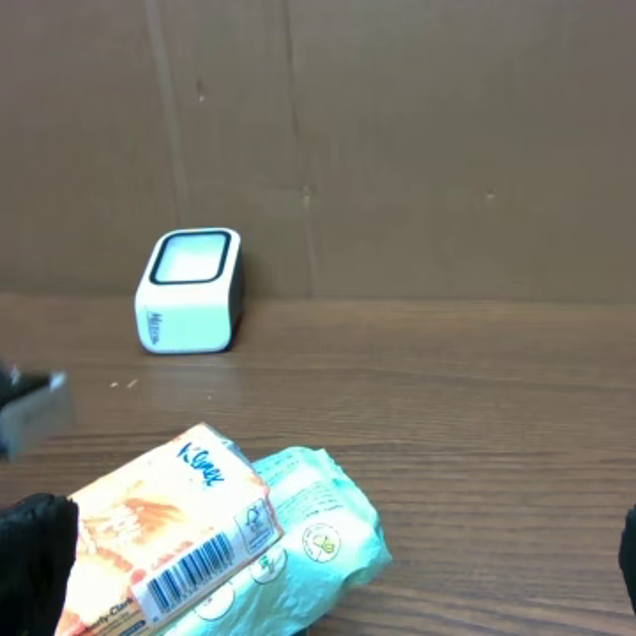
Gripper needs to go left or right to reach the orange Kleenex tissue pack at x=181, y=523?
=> left
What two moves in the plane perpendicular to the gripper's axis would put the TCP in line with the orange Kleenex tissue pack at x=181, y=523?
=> Left by 53 millimeters, then down by 61 millimeters.
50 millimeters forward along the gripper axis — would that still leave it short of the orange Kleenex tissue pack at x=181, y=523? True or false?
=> True.
